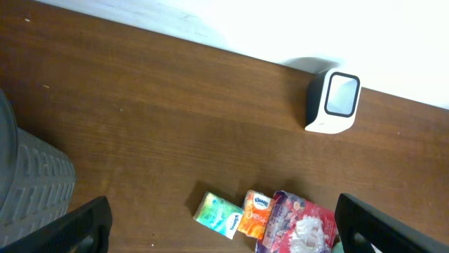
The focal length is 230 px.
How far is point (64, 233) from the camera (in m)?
0.07
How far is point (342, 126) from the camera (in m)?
0.47
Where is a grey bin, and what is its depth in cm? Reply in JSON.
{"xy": [38, 178], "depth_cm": 22.3}
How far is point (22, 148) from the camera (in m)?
0.20
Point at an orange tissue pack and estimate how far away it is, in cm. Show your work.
Location: (257, 204)
Opposite edges: (248, 235), (261, 194)
Size in the image = sqrt((261 - 248)**2 + (235 - 194)**2) = 43 px
Real size ~ 7.7 cm
Distance from the camera = focal length * real size / size in the image = 230 * 7.7 / 43 = 41.2 cm
